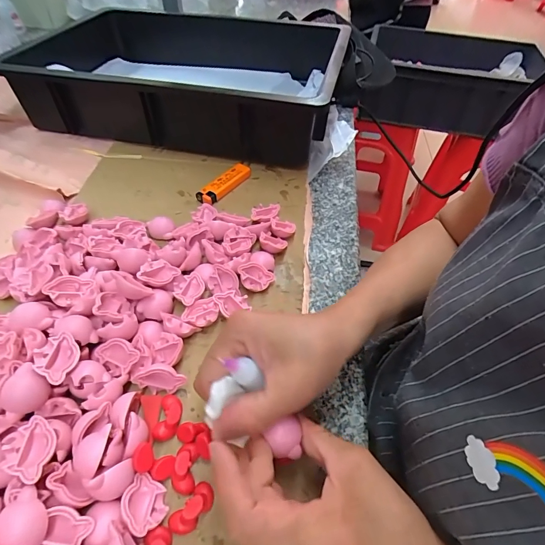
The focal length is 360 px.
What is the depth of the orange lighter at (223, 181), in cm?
43.5
